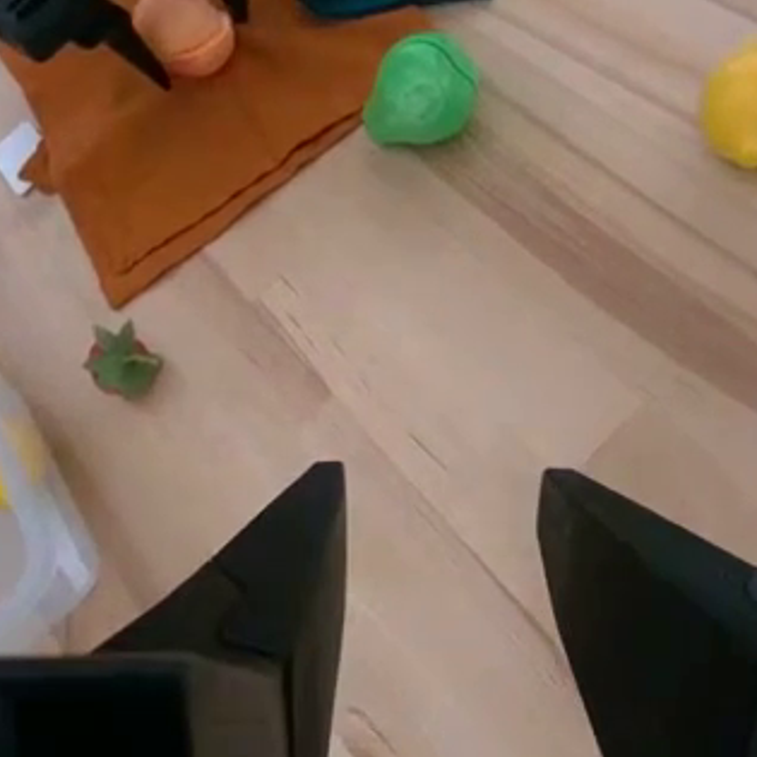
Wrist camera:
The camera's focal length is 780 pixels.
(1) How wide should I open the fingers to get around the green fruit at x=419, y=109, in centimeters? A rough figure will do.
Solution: 5
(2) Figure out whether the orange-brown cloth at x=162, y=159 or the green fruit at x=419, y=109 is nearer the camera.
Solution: green fruit
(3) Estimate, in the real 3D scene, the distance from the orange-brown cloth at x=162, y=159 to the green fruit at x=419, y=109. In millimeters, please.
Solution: 171
